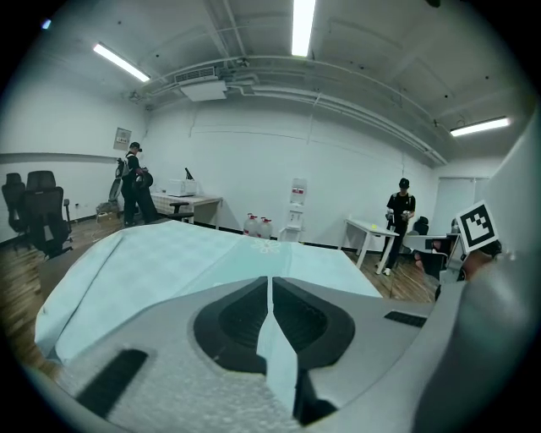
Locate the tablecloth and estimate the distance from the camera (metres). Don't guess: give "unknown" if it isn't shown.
(272, 333), 0.2 m
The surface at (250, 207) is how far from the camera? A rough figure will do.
2.5 m
